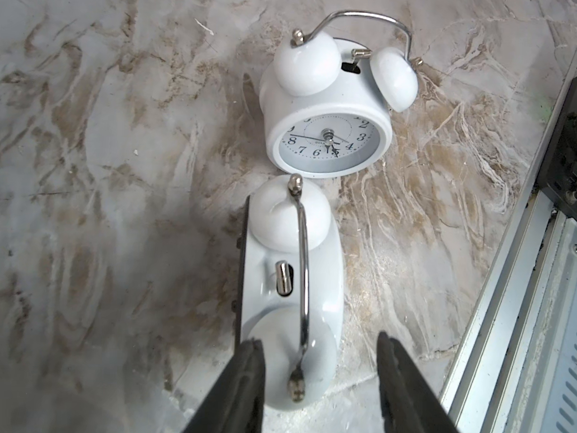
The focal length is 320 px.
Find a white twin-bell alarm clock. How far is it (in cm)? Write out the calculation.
Pixel: (330, 86)
Endpoints: (274, 58), (391, 123)
Apparent span = √((391 - 274)² + (123 - 58)²) = 134 px
Real span ≈ 7.3 cm
Depth = focal length · real span / apparent span = 320 · 7.3 / 134 = 17.4 cm
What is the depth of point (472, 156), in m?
0.316
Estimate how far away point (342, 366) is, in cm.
21.2
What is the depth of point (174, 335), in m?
0.183
